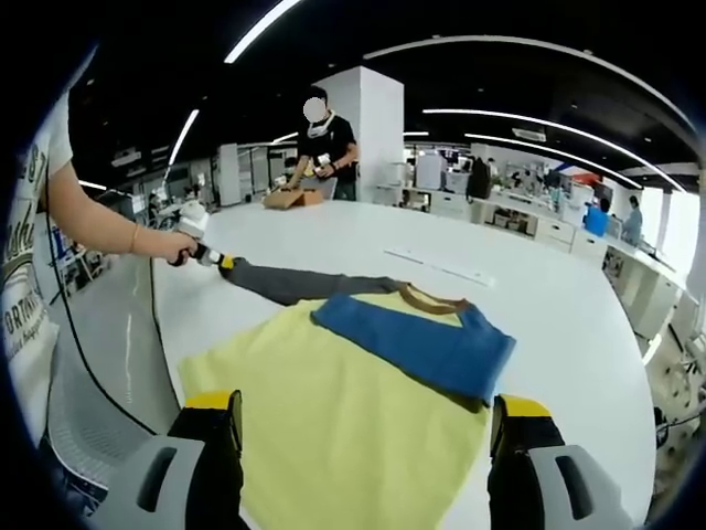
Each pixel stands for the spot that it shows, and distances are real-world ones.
Prompt: What's the distance between pixel [314, 287] and pixel [429, 155]? Tell me briefly.
Response: 2.4 m

Prompt: What's the distance between pixel [475, 160] and pixel [468, 321]? Tell me briefly.
Response: 2.2 m

Prompt: What's the distance between pixel [474, 165] and pixel [329, 193]? Tell me briefly.
Response: 1.5 m

Prompt: Which one is more in the foreground, pixel [475, 160] or pixel [362, 423]? Tell me briefly.
Response: Pretty sure it's pixel [362, 423].

Prompt: camera-to-pixel [429, 155] minus camera-to-pixel [468, 321]? Tell me briefly.
Response: About 1.8 m further away.

Prompt: Is pixel [329, 193] or is pixel [474, 165] the farther one from the camera? Tell me briefly.
Response: Pixel [474, 165], I'd say.

Prompt: From where this photo was taken, how far away is pixel [314, 287]? Tell me briefly.
Response: The camera is 0.5 m from pixel [314, 287].

